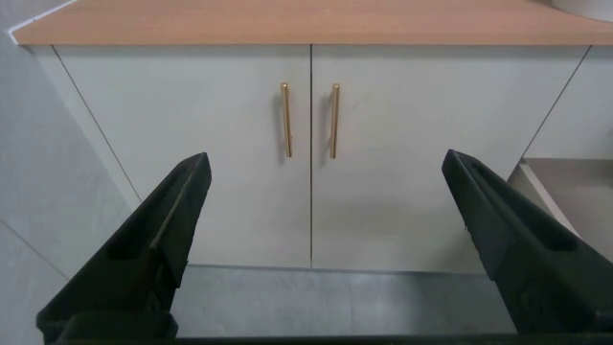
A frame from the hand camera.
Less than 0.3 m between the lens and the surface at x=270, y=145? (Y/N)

N

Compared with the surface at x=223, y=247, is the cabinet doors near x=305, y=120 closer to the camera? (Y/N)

Y

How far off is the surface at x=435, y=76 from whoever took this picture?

45.1 cm

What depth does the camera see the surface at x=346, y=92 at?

47.6 cm

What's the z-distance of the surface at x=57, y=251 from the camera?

52.2 cm

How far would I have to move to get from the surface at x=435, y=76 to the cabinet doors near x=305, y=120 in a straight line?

20.4 cm

